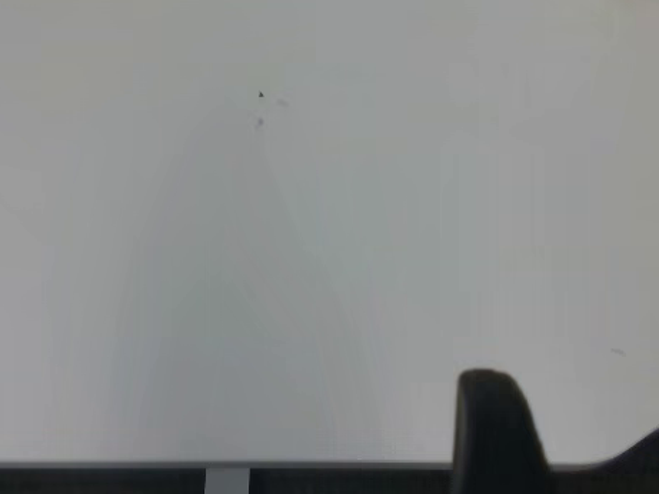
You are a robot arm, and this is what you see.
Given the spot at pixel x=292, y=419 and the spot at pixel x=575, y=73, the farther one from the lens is the spot at pixel x=575, y=73.
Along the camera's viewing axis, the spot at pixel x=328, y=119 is 55.6 cm out.
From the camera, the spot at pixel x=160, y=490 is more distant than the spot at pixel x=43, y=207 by 77.8 cm.
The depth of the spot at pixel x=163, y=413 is 47.8 cm.
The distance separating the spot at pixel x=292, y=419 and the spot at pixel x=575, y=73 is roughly 28.7 cm.
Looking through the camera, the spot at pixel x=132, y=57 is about 58.0 cm away.
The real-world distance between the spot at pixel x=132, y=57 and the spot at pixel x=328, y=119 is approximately 13.9 cm.
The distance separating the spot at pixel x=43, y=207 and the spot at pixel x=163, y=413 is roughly 15.2 cm.
